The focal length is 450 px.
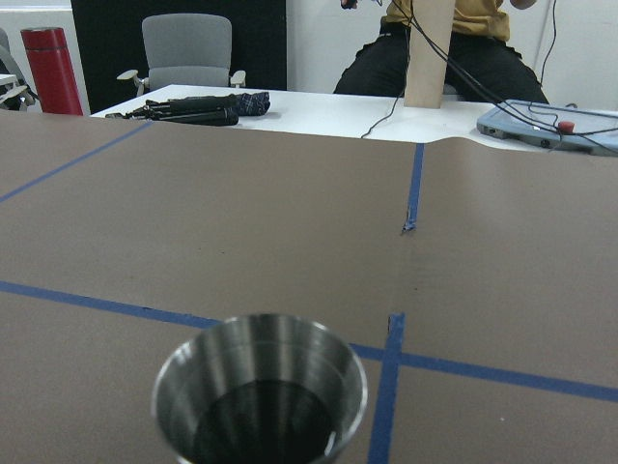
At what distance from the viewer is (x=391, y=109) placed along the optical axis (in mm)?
1139

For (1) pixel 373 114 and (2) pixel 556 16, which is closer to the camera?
(1) pixel 373 114

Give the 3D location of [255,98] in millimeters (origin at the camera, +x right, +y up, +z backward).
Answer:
(-128, 323, -1066)

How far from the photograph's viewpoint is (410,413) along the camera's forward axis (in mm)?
234

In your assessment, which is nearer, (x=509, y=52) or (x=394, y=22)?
(x=509, y=52)

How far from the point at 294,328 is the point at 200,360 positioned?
0.03m

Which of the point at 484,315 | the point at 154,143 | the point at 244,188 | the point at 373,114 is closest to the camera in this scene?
the point at 484,315

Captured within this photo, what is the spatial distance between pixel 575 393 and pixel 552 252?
0.15 m

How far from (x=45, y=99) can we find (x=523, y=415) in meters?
0.83

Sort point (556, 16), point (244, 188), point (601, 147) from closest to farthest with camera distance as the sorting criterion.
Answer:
1. point (244, 188)
2. point (601, 147)
3. point (556, 16)

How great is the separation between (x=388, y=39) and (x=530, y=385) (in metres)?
1.41

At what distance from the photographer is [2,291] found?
32.5 centimetres

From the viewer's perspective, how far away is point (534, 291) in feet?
1.06

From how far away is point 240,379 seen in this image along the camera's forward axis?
0.13 meters

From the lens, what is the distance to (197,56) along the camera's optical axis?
2259 millimetres

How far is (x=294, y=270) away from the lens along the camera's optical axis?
1.137ft

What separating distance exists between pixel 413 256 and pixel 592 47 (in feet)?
7.61

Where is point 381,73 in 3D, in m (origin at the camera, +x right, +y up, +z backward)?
(0.215, 0.477, -1.336)

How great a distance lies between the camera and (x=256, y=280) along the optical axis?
336 millimetres

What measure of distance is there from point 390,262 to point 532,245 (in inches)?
4.95

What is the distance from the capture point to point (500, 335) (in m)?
0.28

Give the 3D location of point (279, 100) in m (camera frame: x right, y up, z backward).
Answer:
(-0.082, 0.368, -1.231)

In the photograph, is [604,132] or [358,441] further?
[604,132]
